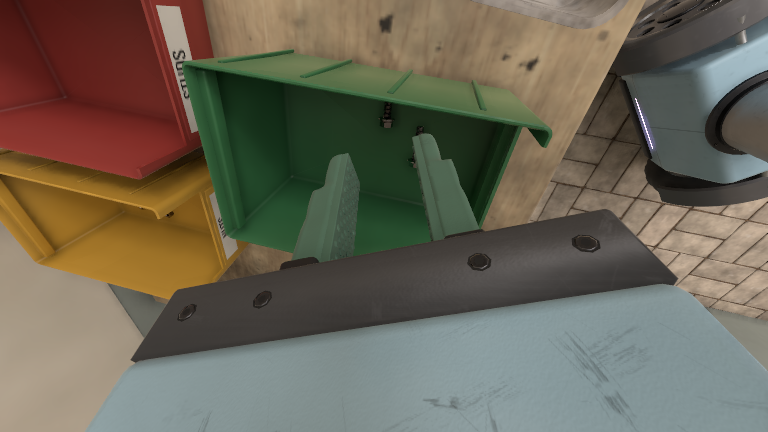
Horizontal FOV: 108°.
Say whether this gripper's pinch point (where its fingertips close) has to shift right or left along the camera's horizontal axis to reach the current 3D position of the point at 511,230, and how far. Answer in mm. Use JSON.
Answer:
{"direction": "right", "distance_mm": 28}

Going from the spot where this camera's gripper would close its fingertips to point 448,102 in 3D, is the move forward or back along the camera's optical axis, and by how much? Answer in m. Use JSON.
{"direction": "forward", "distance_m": 0.028}

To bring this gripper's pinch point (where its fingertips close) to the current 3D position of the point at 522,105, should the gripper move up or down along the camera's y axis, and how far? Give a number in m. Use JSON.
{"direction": "up", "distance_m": 0.050}

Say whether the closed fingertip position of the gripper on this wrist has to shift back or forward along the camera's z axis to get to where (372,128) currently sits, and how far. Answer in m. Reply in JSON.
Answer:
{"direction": "forward", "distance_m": 0.155}

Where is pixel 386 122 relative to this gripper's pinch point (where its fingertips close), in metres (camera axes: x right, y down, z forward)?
(0.002, -0.065, 0.133)

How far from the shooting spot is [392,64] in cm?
27.0

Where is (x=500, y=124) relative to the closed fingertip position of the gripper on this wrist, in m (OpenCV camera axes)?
(0.110, -0.057, 0.117)

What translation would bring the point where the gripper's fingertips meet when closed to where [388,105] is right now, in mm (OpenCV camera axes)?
(4, -80, 128)

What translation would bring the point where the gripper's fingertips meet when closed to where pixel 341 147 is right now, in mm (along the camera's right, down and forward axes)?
(-49, -50, 174)

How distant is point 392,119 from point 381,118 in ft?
0.036

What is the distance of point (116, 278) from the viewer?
36.9 cm

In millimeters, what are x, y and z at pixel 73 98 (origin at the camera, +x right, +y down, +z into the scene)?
(-397, -150, 361)

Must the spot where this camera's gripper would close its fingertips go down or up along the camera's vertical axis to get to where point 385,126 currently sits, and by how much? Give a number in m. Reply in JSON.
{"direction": "up", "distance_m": 0.061}

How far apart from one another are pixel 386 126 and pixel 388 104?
0.068ft

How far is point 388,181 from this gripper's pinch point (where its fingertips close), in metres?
0.187

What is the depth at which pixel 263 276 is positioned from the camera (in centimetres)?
7.3

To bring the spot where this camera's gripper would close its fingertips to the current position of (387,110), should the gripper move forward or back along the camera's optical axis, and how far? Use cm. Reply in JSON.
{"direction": "forward", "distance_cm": 13.0}

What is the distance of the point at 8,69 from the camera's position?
31.1 cm

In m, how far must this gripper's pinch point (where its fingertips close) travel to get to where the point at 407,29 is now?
0.172
